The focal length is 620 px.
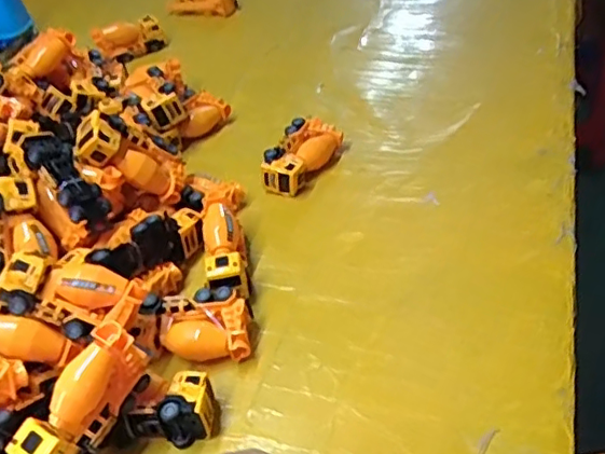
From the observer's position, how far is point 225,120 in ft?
2.535

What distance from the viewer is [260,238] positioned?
2.006 feet

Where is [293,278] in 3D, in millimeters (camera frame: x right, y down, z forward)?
(-8, 47, 563)

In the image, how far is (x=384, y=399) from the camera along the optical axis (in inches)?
18.41

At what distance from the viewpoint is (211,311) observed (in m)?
0.508

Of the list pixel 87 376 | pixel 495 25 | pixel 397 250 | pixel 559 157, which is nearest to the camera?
pixel 87 376

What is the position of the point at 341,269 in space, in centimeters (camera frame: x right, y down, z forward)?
(3.5, 3.8, 56.4)

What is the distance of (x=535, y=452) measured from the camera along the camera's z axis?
0.417 m

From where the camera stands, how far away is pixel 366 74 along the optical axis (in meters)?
0.832

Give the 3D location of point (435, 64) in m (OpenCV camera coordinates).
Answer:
(0.182, -0.223, 0.848)

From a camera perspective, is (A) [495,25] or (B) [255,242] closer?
(B) [255,242]

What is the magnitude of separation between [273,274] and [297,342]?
0.083 m

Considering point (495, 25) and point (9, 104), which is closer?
point (9, 104)

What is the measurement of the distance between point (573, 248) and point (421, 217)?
0.459 ft

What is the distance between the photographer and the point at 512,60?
0.812m

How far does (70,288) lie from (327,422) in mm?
220

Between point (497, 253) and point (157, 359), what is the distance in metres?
0.315

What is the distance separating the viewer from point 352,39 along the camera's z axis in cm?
93.6

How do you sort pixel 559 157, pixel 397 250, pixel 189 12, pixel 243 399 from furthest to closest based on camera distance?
pixel 189 12 > pixel 559 157 > pixel 397 250 > pixel 243 399

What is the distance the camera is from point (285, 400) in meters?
0.470

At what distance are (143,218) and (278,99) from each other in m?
0.322

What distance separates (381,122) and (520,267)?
0.275 metres

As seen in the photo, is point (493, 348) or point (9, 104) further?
point (9, 104)
